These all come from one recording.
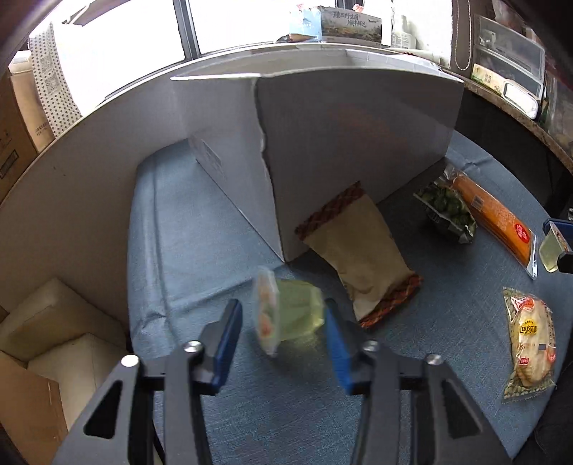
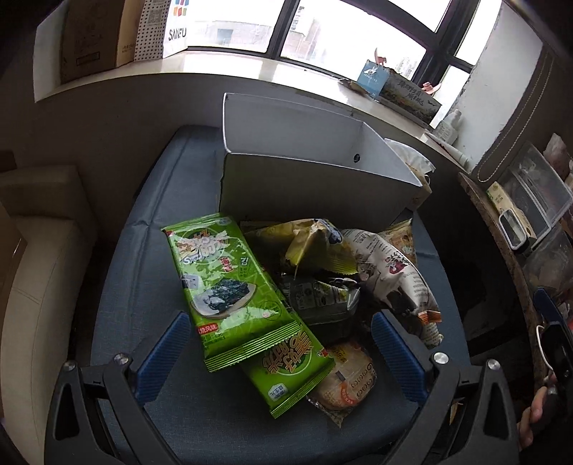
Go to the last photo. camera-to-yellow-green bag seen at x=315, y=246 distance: 7in
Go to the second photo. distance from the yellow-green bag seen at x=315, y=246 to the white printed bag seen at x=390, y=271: 3in
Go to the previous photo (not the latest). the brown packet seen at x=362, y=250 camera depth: 5in
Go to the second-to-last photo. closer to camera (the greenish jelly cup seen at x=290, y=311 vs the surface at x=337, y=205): The greenish jelly cup seen at x=290, y=311
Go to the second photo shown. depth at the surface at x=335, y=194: 10in
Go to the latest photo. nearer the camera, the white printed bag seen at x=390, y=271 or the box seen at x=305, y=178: The white printed bag
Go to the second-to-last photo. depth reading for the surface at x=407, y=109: 4in
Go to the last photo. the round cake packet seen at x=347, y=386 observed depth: 7in
